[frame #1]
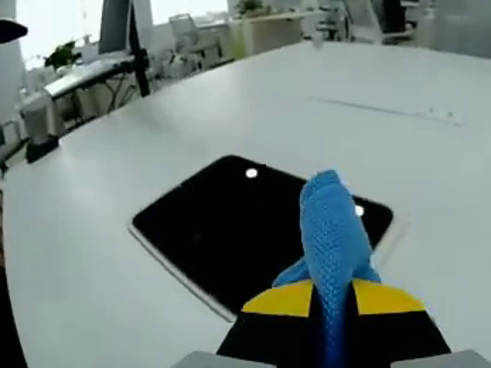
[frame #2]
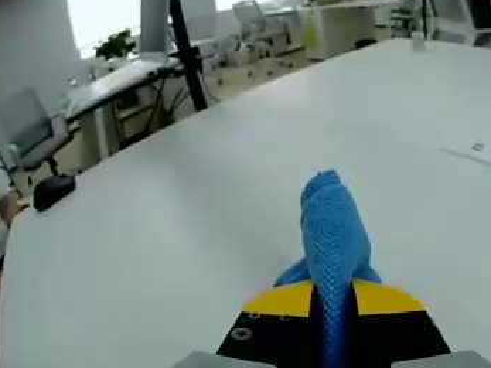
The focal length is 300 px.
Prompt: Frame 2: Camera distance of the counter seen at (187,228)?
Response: 309 mm

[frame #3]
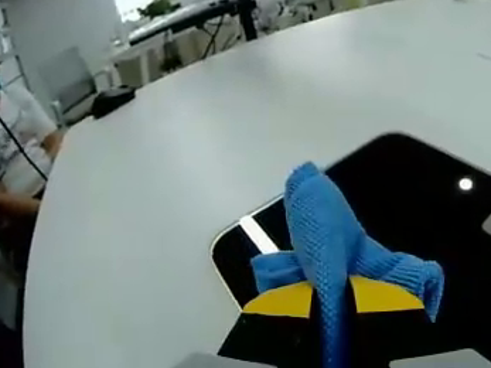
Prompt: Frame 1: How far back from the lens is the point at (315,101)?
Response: 516 mm

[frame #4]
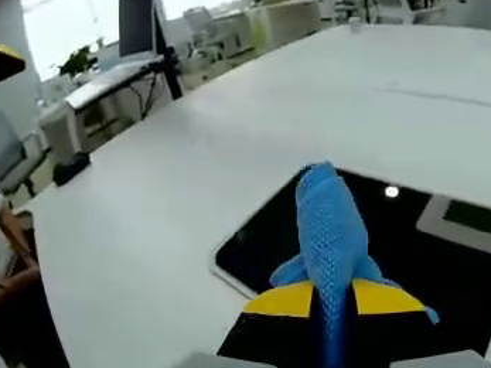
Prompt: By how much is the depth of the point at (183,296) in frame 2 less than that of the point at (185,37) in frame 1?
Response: 3647 mm

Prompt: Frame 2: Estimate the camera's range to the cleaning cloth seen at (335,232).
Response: 116 mm

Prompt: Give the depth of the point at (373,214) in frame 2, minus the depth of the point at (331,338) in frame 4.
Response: 162 mm

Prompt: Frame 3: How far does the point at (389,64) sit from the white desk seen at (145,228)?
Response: 323 mm

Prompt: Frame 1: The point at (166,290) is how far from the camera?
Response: 233 mm

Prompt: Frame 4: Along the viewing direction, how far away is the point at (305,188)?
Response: 135 mm

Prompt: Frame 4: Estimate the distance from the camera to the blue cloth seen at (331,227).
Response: 117 mm

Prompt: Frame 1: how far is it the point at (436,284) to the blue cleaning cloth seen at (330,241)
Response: 129 mm

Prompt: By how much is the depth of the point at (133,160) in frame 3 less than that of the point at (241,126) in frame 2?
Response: 172 mm

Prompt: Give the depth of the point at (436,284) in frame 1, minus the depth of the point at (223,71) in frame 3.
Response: -299 mm

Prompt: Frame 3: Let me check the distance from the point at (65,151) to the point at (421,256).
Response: 506 mm

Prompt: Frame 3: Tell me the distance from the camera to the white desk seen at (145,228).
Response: 218 mm

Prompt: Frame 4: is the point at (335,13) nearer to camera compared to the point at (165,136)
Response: no

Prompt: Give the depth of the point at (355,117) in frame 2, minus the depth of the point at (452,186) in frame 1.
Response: 161 mm

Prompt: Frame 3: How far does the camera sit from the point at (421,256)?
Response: 122 mm

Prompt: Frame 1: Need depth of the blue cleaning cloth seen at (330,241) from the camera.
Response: 115 mm

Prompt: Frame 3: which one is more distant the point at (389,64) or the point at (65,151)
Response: the point at (65,151)

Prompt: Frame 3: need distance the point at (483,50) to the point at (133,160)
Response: 472 mm

